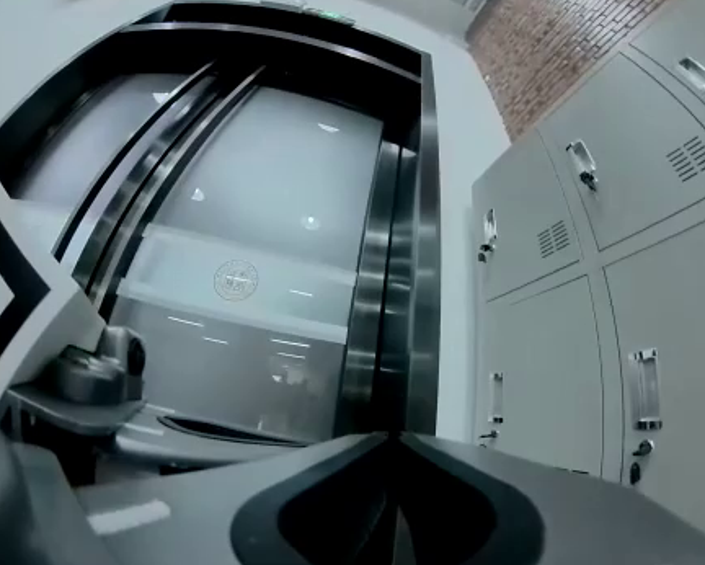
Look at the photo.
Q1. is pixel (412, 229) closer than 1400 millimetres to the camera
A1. Yes.

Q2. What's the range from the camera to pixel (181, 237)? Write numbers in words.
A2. Seven hundred thirty-five millimetres.

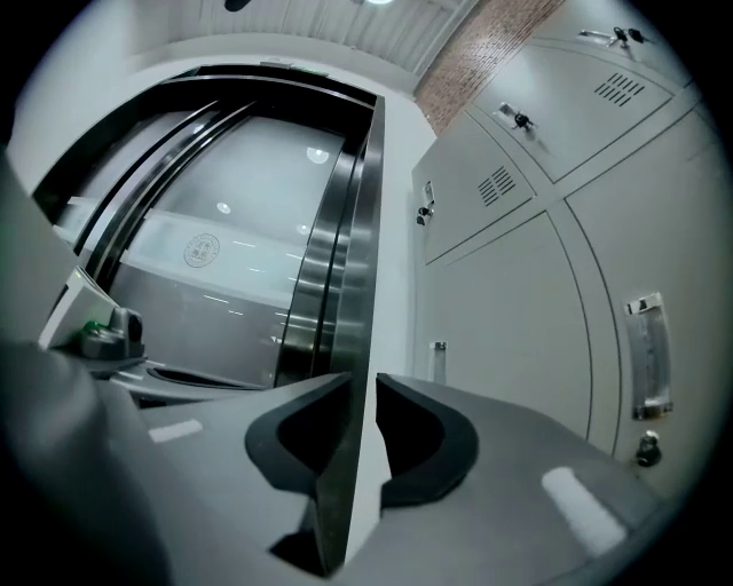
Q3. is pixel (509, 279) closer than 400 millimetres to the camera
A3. Yes.

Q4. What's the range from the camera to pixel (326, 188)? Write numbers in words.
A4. Seven hundred twenty-two millimetres.

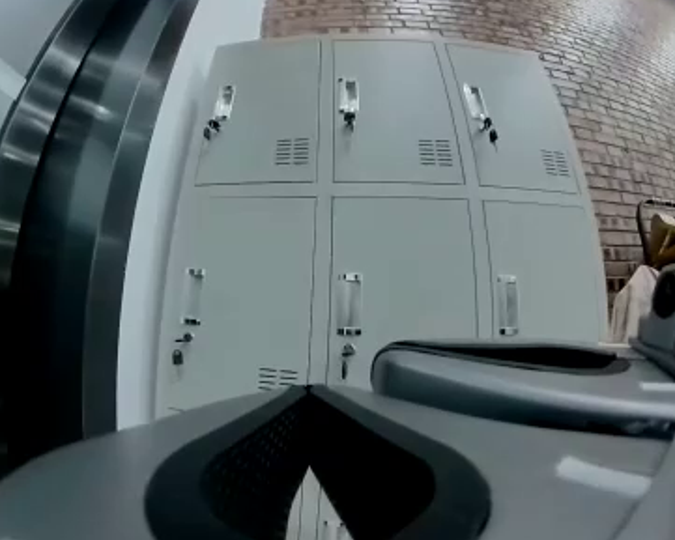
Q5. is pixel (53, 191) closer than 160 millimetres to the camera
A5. No.

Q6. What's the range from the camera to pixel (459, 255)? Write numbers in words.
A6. Five hundred five millimetres.

